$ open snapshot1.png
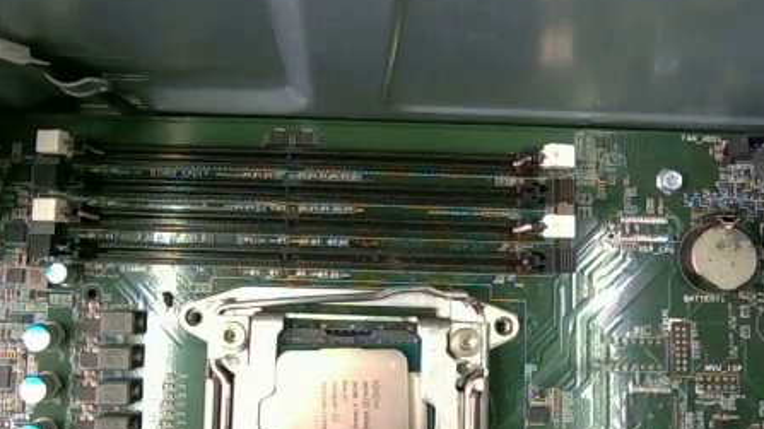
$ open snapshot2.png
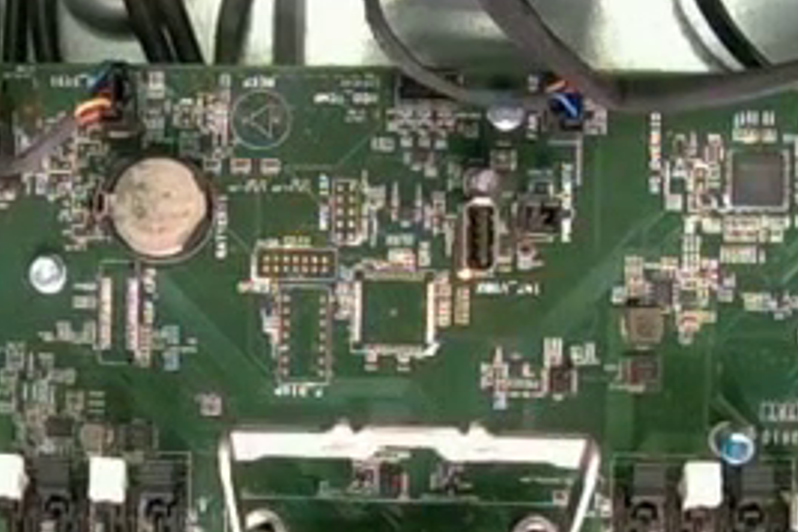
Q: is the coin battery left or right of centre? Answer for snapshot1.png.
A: Right.
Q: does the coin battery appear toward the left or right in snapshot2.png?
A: Left.
